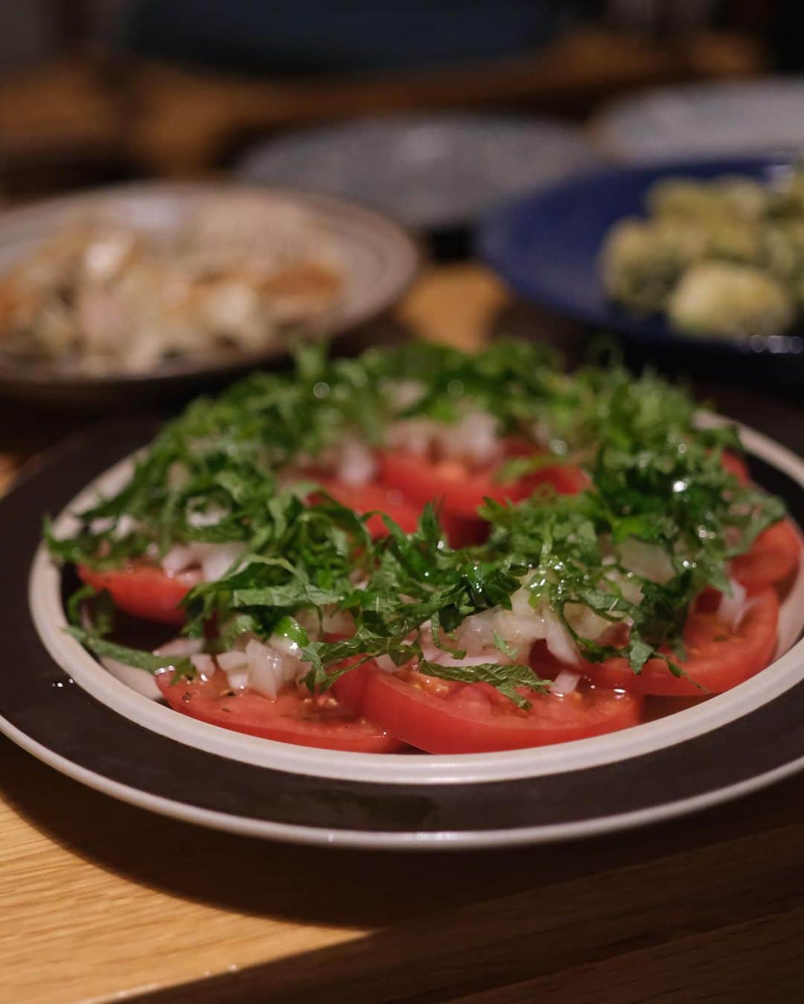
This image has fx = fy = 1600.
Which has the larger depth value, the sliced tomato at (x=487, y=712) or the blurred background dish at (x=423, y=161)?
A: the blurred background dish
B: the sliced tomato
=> A
